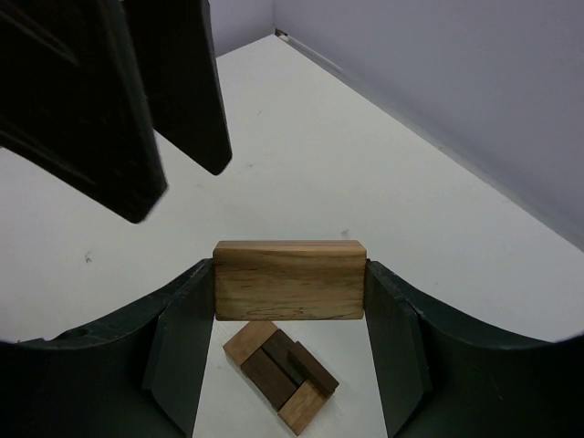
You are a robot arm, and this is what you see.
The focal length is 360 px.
**Looking at the gripper camera image, is the longer dark block at (x=260, y=369) narrower than 6 centimetres?
A) No
B) Yes**
B) Yes

**For the longer dark block at (x=260, y=369) to reach the location of the small dark block at (x=301, y=356), what distances along the camera's left/right, up/down and forward/back are needed?
A) left: 4.4 centimetres, down: 2.1 centimetres, back: 1.8 centimetres
B) right: 4.4 centimetres, down: 2.1 centimetres, back: 1.8 centimetres
C) left: 4.4 centimetres, up: 2.1 centimetres, back: 1.8 centimetres
D) right: 4.4 centimetres, up: 2.1 centimetres, back: 1.8 centimetres**
D) right: 4.4 centimetres, up: 2.1 centimetres, back: 1.8 centimetres

